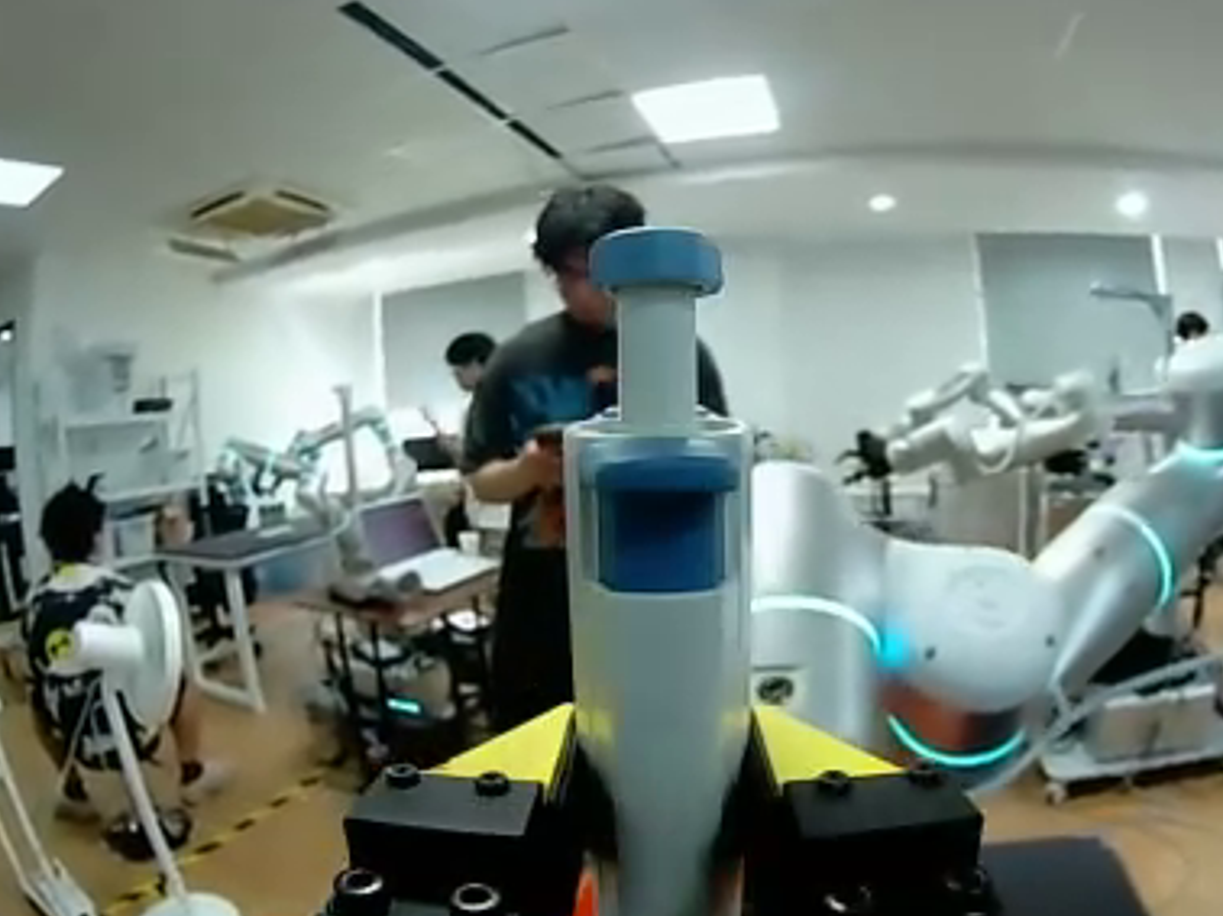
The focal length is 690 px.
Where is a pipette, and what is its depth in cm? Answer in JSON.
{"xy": [658, 619], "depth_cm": 9.1}
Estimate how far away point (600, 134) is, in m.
3.16
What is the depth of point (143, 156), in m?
2.35
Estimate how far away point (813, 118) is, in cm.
303.5
